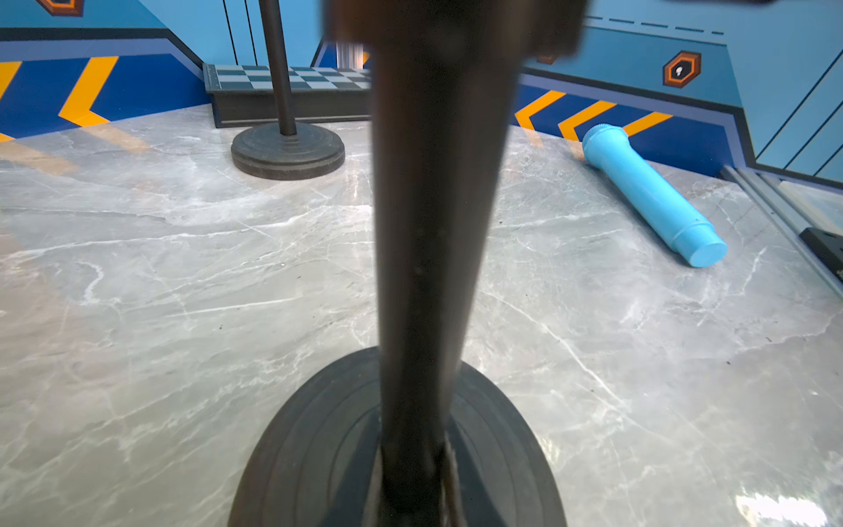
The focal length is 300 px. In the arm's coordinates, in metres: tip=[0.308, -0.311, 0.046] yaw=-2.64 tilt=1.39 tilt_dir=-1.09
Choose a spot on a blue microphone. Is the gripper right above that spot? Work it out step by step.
Blue microphone: pixel (652, 191)
Spot straight below the gripper: (413, 425)
Gap right in the image: about 0.238 m
Gap up in the image: about 0.220 m
Image right, in the arm's axes = (cos(yaw), sin(yaw)) = (cos(-2.64), sin(-2.64)) = (-0.877, -0.481)
Image up, in the arm's axes = (-sin(yaw), cos(yaw)) = (0.481, -0.877)
Move = gap right * image right + gap up * image up = 0.238 * (-0.877, -0.481) + 0.220 * (0.481, -0.877) = (-0.103, -0.307) m
Goal = tip + move = (0.308, -0.311) + (-0.103, -0.307) = (0.205, -0.618) m
Length of the move = sqrt((-0.103)^2 + (-0.307)^2) = 0.324 m
Lined up (within 0.02 m)? 0.324 >= 0.02, so no
